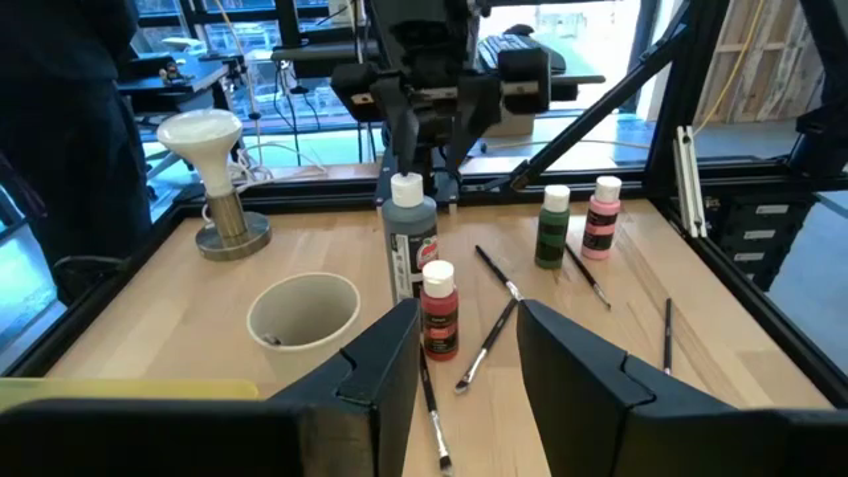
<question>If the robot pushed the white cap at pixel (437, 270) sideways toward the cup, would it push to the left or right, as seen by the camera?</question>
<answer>left</answer>
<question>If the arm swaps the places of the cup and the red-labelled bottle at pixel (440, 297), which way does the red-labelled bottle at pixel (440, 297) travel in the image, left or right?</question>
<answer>left</answer>
